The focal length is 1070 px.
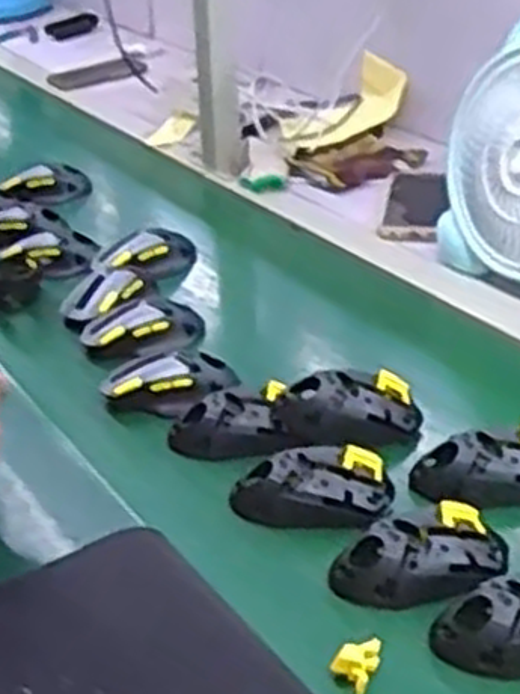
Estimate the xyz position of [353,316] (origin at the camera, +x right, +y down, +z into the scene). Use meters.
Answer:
(0.111, -0.035, 1.329)

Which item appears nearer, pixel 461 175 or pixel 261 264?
pixel 461 175

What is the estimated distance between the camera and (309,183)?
139.6cm

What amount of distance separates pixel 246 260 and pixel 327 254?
0.159 meters

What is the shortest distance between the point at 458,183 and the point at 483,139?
0.174 ft

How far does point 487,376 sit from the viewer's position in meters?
1.238

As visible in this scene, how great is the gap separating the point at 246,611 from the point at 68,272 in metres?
0.563

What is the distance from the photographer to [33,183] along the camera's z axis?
4.645 ft

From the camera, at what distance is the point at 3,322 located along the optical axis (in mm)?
1156

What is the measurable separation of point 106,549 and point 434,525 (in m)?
0.229

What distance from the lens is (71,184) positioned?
1426mm

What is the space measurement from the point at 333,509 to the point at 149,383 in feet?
0.755

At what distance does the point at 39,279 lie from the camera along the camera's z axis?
1151mm

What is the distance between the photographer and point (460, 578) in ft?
2.312

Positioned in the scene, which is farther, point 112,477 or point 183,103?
point 183,103

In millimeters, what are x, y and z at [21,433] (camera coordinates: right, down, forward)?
(-193, 69, 851)

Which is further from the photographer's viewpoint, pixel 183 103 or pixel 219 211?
pixel 183 103

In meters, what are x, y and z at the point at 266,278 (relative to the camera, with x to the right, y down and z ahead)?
(0.006, -0.087, 1.426)

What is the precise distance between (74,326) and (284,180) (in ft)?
1.367

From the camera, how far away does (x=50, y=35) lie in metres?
2.303

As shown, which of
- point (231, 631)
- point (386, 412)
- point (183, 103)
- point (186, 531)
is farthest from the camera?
point (183, 103)

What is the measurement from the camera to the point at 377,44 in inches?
58.05

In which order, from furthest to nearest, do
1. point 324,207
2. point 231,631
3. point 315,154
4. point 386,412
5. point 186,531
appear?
point 315,154 → point 324,207 → point 386,412 → point 186,531 → point 231,631
